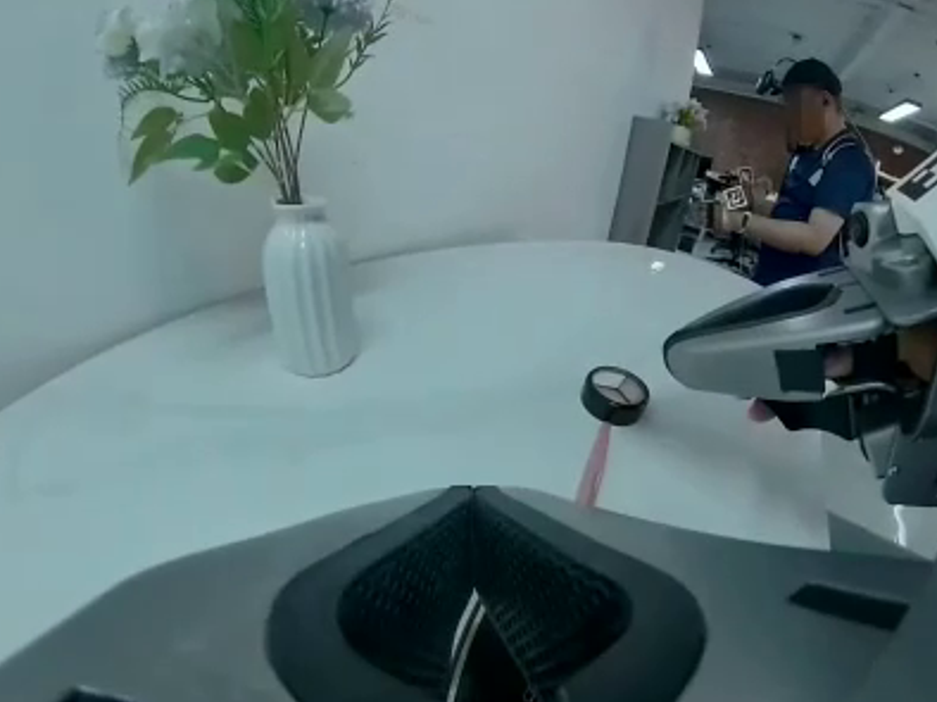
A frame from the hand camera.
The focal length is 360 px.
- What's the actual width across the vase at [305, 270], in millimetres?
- approximately 55 mm
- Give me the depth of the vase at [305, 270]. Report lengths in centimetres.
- approximately 21.7 cm
